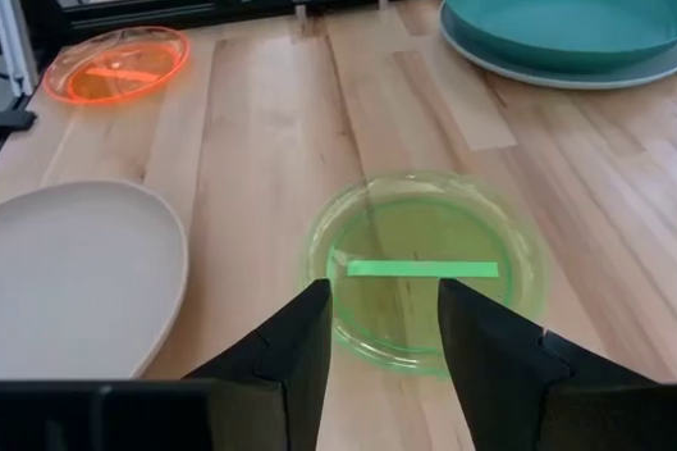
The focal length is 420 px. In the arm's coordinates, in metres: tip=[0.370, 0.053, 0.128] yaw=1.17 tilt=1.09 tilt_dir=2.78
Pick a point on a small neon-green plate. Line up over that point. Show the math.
Small neon-green plate: pixel (419, 267)
Where the gripper would land: (392, 439)
Gap right in the picture ≈ 0.024 m
Gap up in the picture ≈ 0.102 m
Picture right, in the arm's axes = (cos(yaw), sin(yaw)) = (cos(1.17), sin(1.17)) = (0.390, 0.921)
Picture up, in the arm's axes = (-sin(yaw), cos(yaw)) = (-0.921, 0.390)
Move = gap right × picture right + gap up × picture up = 0.024 × (0.390, 0.921) + 0.102 × (-0.921, 0.390) = (-0.085, 0.062) m
Target = tip + move = (0.370, 0.053) + (-0.085, 0.062) = (0.285, 0.115) m
Length of the move = √((-0.085)² + 0.062²) = 0.105 m
Lined up to begin with (within 0.02 m)? 0.105 ≥ 0.02, so no
